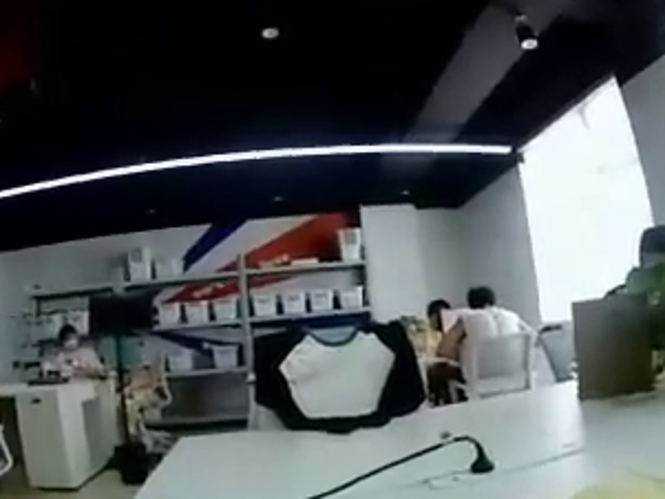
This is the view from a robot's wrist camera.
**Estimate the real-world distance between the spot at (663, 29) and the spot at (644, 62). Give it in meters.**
Approx. 0.33 meters

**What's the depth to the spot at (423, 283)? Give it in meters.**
Approx. 5.56 meters

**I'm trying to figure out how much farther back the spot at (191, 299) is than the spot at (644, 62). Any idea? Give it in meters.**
Approx. 2.81 meters

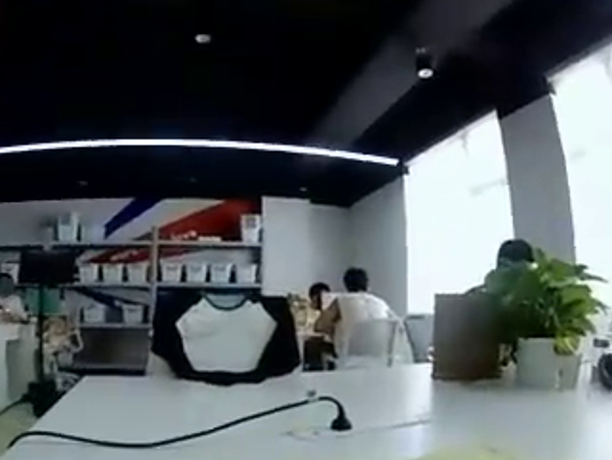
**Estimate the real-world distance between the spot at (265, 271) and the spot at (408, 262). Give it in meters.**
Approx. 1.96 meters

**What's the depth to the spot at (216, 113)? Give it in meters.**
Approx. 4.00 meters

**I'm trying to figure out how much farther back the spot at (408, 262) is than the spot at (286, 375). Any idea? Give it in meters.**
Approx. 3.38 meters

